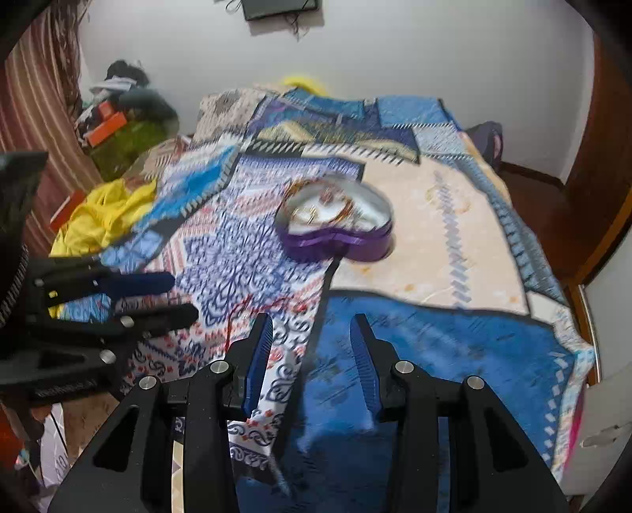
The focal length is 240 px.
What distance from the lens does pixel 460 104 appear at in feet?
3.323

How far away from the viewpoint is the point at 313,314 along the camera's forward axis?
0.564 feet

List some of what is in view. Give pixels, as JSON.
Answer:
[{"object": "red string", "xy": [230, 324]}]

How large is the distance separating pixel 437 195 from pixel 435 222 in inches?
1.91

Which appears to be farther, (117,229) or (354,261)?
(117,229)

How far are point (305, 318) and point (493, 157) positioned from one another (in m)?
1.406

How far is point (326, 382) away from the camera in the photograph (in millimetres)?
136

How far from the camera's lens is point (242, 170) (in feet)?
1.012

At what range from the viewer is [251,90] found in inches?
22.10

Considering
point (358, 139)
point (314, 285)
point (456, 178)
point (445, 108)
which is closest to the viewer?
point (314, 285)

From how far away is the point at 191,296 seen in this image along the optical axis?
17.8 cm

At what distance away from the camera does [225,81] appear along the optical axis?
1.156 m

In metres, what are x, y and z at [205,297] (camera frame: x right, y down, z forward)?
(-0.081, 0.028, 0.180)

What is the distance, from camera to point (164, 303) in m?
0.167

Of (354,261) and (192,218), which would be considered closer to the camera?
(354,261)

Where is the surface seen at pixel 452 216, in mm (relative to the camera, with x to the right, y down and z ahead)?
(148, -46, 217)

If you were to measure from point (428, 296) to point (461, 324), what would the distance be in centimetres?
3.4

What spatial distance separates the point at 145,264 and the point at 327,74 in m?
1.401
